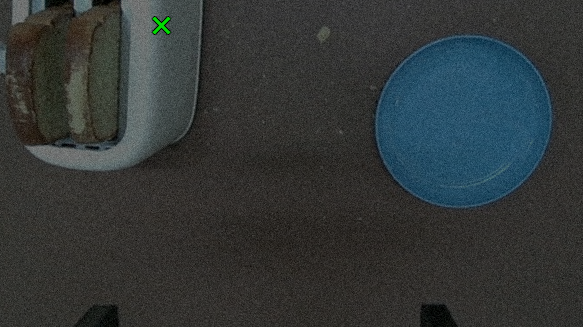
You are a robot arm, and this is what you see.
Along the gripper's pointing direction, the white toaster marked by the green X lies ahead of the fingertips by 11.6 inches.
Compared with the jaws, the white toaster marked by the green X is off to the left.
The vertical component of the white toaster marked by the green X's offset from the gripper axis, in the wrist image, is 4.8 inches up.
